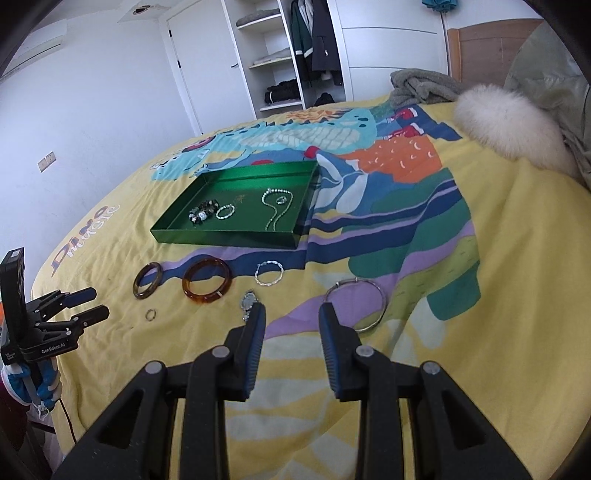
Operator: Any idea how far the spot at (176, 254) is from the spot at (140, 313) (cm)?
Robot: 12.6 cm.
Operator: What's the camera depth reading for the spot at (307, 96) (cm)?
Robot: 143.6 cm.
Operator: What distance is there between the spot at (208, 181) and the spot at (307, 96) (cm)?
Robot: 136.8 cm.
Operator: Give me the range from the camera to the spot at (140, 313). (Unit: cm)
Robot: 29.2 cm.
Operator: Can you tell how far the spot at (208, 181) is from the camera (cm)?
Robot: 54.0 cm.
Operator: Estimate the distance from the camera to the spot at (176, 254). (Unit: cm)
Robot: 37.0 cm.
